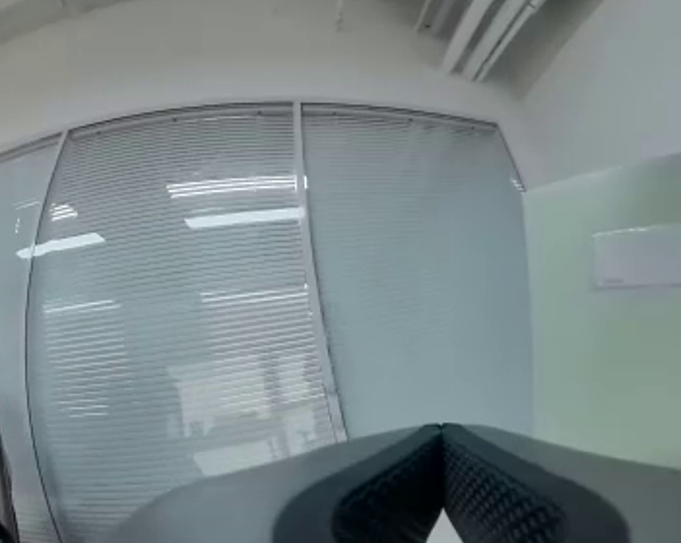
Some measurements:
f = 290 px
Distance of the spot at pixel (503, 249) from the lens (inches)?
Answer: Approximately 46.2 in
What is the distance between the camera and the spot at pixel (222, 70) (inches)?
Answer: Approximately 52.8 in
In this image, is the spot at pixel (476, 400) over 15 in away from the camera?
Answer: Yes
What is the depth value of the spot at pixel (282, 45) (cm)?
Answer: Approximately 144.3 cm
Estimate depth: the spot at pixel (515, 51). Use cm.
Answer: Approximately 158.5 cm
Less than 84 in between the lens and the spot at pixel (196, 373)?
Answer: Yes
